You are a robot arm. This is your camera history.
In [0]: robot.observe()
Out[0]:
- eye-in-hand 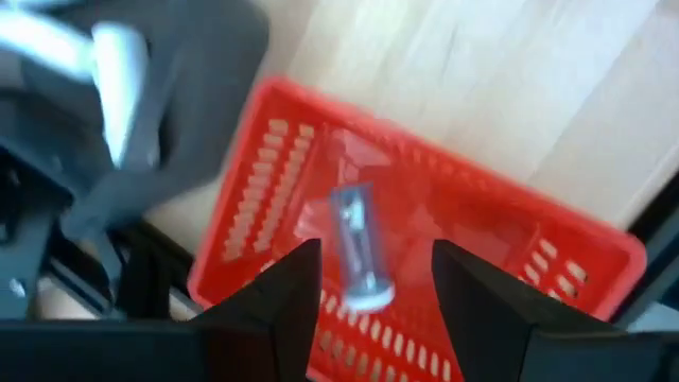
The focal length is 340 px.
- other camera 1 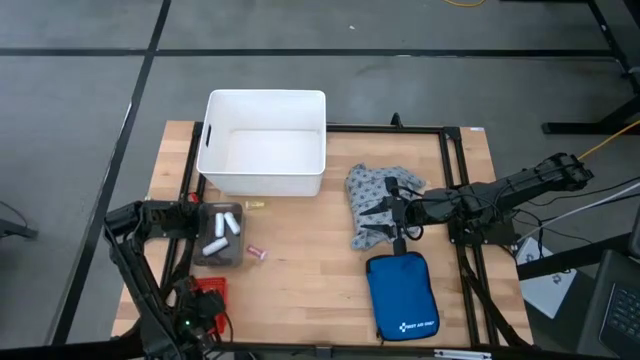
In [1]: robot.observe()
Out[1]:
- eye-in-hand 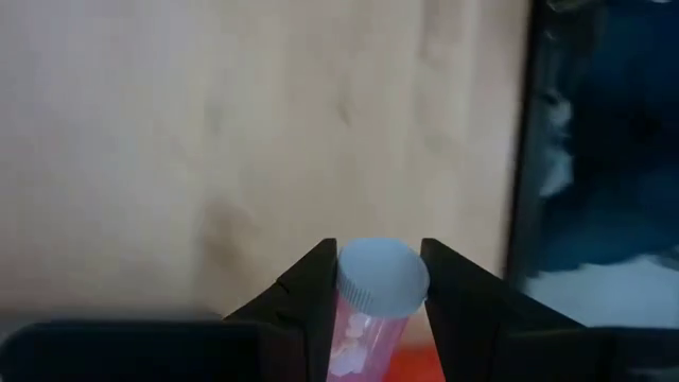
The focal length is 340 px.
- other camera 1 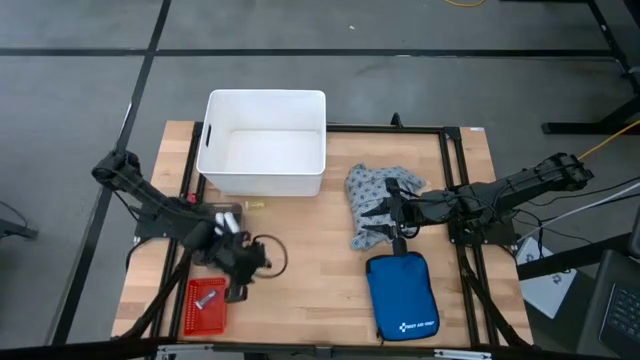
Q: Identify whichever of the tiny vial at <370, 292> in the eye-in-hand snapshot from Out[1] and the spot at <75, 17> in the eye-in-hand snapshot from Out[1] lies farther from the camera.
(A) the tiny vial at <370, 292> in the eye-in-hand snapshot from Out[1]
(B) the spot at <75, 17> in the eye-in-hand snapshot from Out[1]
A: B
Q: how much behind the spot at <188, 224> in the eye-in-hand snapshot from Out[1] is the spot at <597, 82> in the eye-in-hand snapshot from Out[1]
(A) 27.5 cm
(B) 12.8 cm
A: B
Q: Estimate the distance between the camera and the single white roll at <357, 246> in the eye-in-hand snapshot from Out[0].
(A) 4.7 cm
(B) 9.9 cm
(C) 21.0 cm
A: C
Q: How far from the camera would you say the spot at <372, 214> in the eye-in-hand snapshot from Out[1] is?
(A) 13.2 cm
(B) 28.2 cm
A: B
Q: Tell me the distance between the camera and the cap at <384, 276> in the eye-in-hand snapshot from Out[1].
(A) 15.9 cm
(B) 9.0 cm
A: B
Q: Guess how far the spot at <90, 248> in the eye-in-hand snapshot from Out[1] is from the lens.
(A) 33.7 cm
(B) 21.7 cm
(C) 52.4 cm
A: B
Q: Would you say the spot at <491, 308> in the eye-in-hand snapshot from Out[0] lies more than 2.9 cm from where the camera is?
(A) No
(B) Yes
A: B
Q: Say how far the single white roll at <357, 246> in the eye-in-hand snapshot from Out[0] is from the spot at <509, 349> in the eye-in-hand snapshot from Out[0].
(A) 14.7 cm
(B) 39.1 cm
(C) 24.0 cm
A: A
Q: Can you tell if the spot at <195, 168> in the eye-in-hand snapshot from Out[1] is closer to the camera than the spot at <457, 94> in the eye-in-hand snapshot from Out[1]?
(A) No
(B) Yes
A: B
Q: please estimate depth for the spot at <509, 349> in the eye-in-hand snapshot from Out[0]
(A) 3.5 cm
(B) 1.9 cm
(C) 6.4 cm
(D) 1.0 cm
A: C
